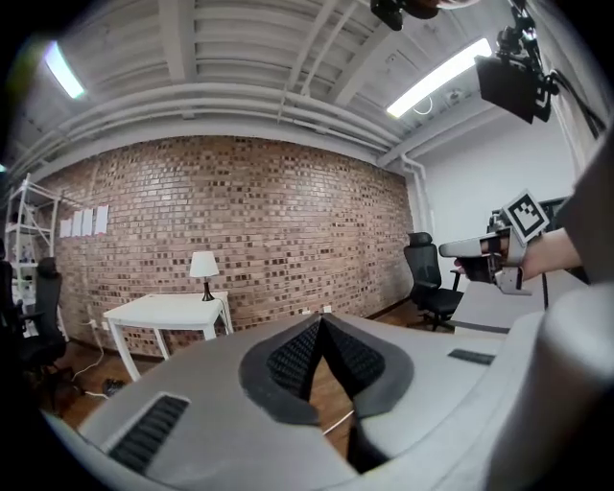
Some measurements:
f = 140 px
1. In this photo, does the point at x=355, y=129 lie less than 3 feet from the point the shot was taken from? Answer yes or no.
no
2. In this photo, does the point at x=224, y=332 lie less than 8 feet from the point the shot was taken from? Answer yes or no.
yes
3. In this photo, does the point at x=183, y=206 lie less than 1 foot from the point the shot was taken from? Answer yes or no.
no
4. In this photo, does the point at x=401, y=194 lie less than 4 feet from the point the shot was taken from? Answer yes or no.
no
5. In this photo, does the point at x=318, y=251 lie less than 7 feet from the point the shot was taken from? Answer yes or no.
yes
